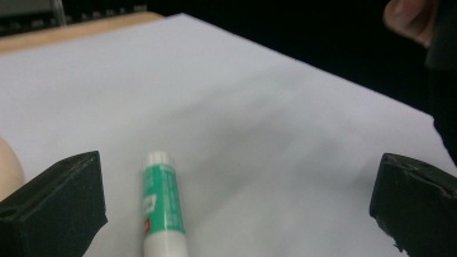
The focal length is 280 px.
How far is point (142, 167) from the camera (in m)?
0.233
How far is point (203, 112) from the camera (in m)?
0.304
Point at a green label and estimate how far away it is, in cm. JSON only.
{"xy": [161, 199], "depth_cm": 18.1}
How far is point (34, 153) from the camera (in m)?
0.229
